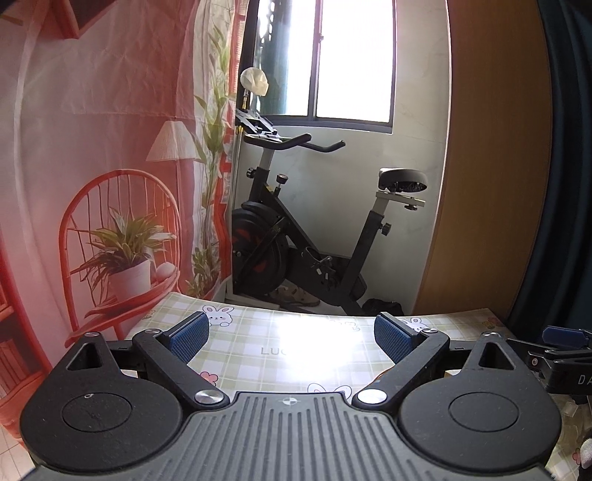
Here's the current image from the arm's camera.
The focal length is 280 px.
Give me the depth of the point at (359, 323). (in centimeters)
about 59.6cm

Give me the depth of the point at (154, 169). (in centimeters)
about 66.2cm

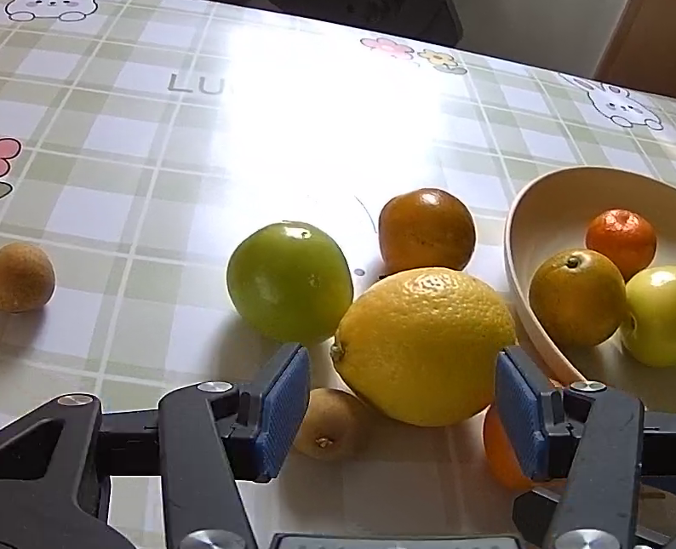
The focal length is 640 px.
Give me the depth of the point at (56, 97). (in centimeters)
about 32.3cm

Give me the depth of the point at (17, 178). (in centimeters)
about 27.4cm

